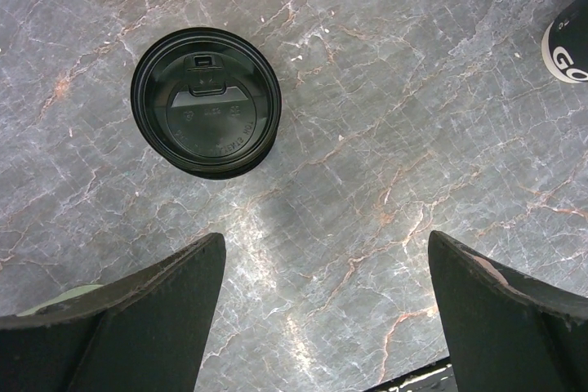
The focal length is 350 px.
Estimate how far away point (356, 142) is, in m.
0.298
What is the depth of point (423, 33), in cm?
29.7
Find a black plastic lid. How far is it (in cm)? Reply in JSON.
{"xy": [205, 83], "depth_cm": 23.6}
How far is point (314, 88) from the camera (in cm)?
29.4
